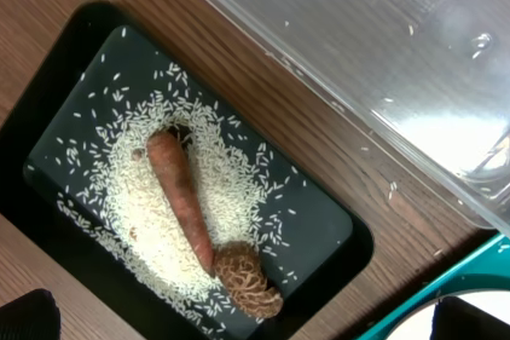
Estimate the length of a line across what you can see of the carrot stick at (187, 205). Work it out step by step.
Physical span ≈ 11.2 cm
Edges: (157, 133), (212, 262)
Span in pixels = √((212 − 157)² + (262 − 133)²) = 140 px
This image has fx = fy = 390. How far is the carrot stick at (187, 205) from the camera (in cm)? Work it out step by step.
Distance = focal length × physical span ÷ span in pixels = 390 × 11.2 ÷ 140 = 31.2 cm
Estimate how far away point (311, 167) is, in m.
0.307
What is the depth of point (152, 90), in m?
0.310
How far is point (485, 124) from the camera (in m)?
0.279
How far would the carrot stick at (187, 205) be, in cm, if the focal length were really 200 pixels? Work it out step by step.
Distance = focal length × physical span ÷ span in pixels = 200 × 11.2 ÷ 140 = 16.0 cm
